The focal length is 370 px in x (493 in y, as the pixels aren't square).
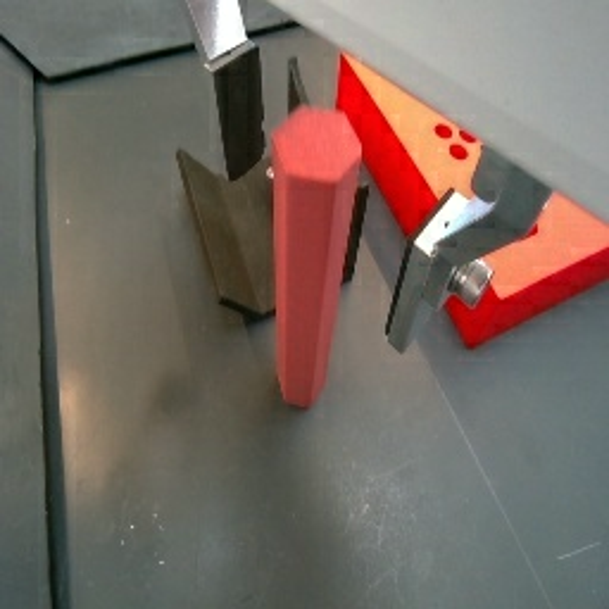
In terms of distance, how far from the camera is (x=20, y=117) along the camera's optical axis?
34.1 centimetres

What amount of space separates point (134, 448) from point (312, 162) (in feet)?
0.603

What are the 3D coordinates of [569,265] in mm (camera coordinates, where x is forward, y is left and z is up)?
(243, -180, 19)

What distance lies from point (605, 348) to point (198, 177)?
326 millimetres

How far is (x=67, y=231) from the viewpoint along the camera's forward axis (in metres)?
0.305

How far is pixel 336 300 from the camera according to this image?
0.184 meters

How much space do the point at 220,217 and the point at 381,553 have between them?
210 millimetres

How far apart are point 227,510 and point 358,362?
11.3 centimetres

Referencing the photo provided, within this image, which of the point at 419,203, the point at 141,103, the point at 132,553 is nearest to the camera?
the point at 132,553

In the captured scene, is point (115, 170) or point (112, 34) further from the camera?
point (112, 34)

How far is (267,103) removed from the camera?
387 mm

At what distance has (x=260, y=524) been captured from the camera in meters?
0.216

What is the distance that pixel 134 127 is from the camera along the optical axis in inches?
14.31

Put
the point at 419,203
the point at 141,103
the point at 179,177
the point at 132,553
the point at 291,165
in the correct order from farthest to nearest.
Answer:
1. the point at 141,103
2. the point at 179,177
3. the point at 419,203
4. the point at 132,553
5. the point at 291,165

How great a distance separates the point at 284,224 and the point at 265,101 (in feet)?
0.934

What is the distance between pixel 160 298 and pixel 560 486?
287 mm

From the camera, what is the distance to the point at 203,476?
226mm

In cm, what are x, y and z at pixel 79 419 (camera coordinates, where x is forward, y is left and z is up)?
(23.9, 14.1, -5.6)

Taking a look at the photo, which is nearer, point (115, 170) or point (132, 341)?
point (132, 341)

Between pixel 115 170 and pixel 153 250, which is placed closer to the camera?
pixel 153 250

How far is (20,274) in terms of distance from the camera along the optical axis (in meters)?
0.264

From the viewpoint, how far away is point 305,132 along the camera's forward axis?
0.133 meters

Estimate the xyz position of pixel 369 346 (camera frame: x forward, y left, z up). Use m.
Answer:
(0.268, -0.052, -0.023)
